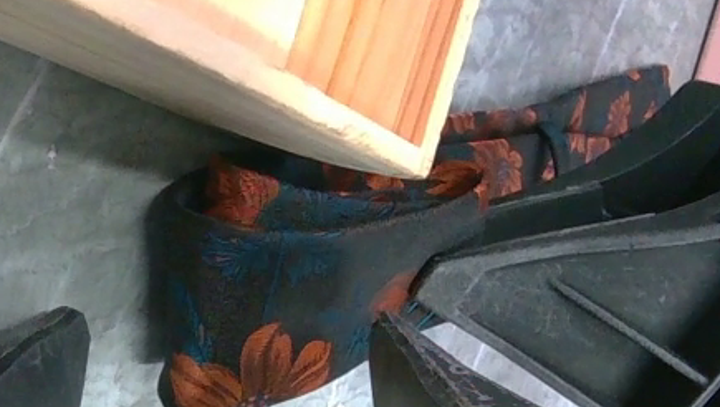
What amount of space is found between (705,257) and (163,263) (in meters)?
0.142

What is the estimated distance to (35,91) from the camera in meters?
0.134

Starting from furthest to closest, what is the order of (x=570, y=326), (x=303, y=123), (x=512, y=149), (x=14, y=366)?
1. (x=512, y=149)
2. (x=570, y=326)
3. (x=303, y=123)
4. (x=14, y=366)

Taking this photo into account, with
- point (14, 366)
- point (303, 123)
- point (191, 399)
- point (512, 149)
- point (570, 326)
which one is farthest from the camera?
point (512, 149)

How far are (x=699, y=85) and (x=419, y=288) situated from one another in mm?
128

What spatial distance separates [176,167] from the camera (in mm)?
167

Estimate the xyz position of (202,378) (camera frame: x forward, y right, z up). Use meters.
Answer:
(0.153, -0.035, -0.038)

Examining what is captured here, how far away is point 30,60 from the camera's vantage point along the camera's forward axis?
0.132 metres

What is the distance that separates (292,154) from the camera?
0.578 feet

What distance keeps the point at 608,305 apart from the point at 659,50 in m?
0.323

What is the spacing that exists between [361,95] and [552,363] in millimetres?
91

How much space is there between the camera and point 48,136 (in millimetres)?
137

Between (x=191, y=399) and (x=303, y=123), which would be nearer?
(x=303, y=123)

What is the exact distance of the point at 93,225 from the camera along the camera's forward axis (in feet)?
0.494

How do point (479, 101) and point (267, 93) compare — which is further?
point (479, 101)

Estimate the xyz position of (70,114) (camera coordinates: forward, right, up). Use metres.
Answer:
(0.141, -0.060, 0.018)

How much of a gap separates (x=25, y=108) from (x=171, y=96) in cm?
2.9

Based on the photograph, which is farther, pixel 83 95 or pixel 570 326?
pixel 570 326

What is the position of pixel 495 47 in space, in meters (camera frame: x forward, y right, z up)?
(0.292, 0.051, 0.060)

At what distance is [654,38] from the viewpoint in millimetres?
462

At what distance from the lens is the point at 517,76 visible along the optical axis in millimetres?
315

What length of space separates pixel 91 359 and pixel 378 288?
0.069 meters

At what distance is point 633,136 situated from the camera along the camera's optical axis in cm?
24.3
